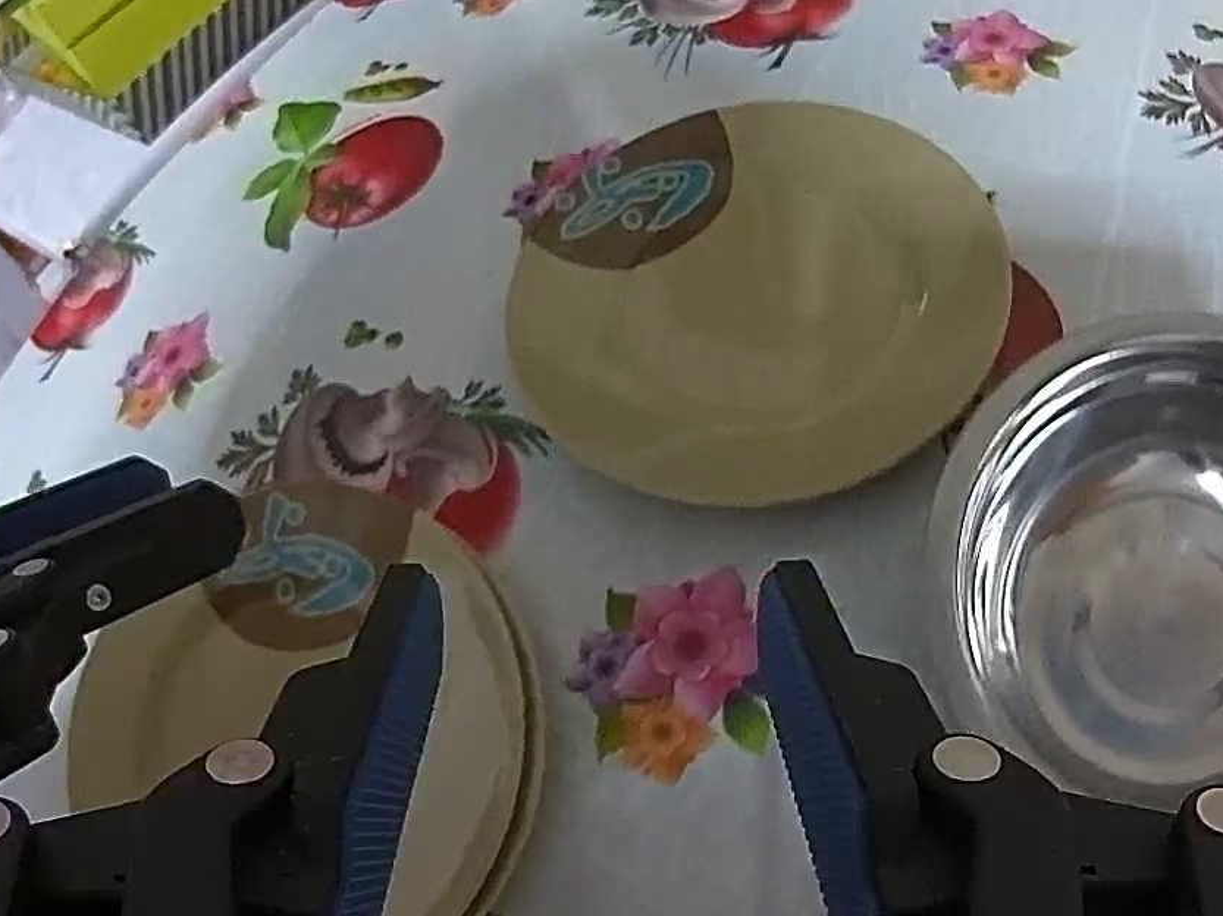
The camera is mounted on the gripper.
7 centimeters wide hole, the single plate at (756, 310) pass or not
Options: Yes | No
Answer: No
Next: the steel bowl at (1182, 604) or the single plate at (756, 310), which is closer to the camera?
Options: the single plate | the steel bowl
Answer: the steel bowl
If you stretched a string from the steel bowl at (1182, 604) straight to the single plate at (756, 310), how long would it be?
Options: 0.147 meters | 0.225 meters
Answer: 0.147 meters
